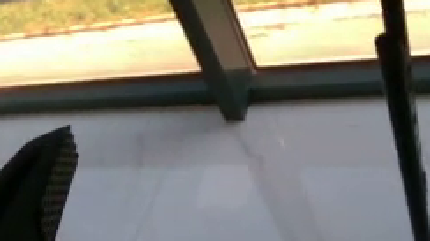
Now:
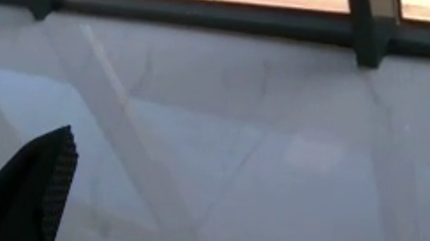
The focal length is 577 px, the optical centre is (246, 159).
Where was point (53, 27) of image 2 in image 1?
out of view
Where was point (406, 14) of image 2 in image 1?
[259, 62]
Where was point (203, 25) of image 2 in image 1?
[73, 108]
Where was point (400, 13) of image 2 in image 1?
[253, 61]
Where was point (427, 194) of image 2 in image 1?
[318, 239]
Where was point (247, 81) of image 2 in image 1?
[127, 160]
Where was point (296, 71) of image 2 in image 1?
[173, 139]
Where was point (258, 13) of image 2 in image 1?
[124, 87]
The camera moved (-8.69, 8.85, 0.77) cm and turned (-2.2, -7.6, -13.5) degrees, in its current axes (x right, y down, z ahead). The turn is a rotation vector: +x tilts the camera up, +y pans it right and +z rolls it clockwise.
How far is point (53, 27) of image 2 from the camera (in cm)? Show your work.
In image 1: out of view, so can't triangulate
Depth ≈ 180.0 cm
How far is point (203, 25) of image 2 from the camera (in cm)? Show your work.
In image 1: (73, 108)
Lens distortion: small
Corrected for the turn = (73, 108) rotated by (2.2, 7.6, 13.5) degrees = (171, 58)
Disparity in y = 58 - 25 = 33 px
Pixels from centre = 58 - 159 = -101 px
Depth = (focal length · move down - pixels from centre · move ahead) / disparity = (577 · 8.85 - (-101) · 0.77) / 33 = (5106.45 - (-77.77)) / 33 = 5184.22 / 33 = 157.1 cm
